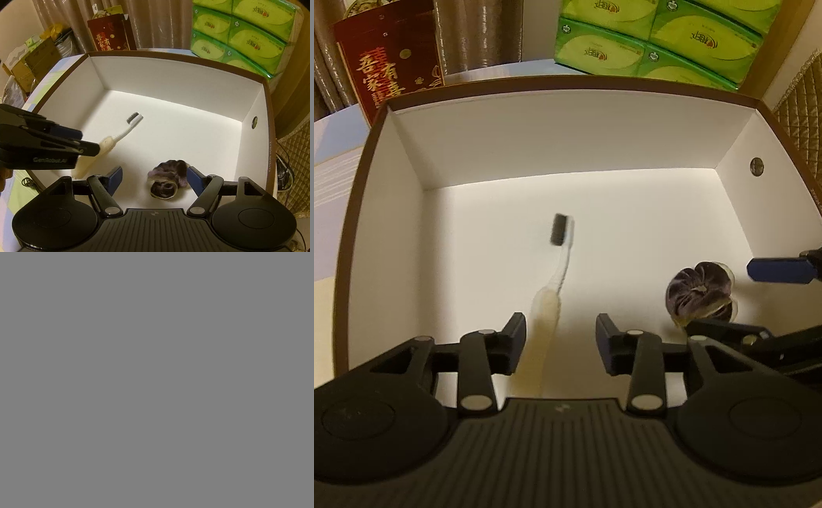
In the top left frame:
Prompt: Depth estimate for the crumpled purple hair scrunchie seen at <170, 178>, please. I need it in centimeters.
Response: about 20.4 cm

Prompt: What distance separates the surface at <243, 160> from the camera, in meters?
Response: about 0.211 m

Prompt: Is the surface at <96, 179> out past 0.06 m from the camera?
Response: yes

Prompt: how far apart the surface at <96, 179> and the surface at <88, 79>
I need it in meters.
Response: about 0.296 m

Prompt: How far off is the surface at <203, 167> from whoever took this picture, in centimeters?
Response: about 24.3 cm

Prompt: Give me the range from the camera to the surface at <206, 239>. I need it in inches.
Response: about 1.5 in

